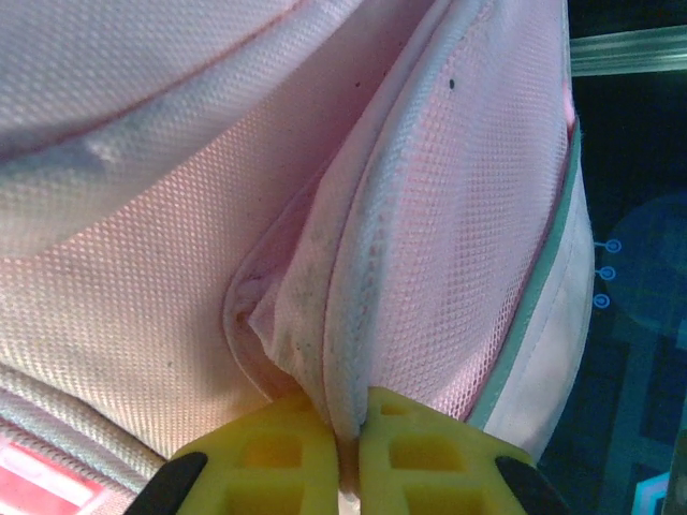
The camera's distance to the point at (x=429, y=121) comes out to 83 mm.
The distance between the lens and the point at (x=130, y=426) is 85 mm.
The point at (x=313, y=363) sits 74 mm from the camera.
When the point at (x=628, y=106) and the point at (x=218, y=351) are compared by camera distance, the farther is the point at (x=628, y=106).
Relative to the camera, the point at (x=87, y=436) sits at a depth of 81 mm.
